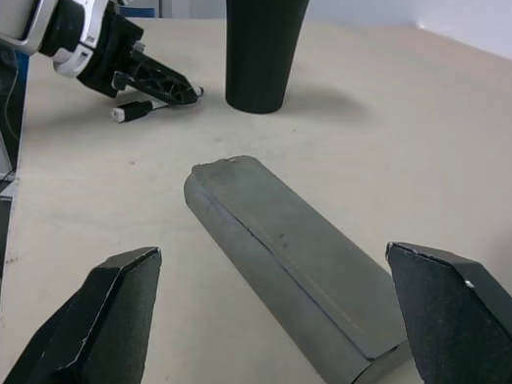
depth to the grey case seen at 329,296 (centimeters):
17.2
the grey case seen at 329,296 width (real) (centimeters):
5.7
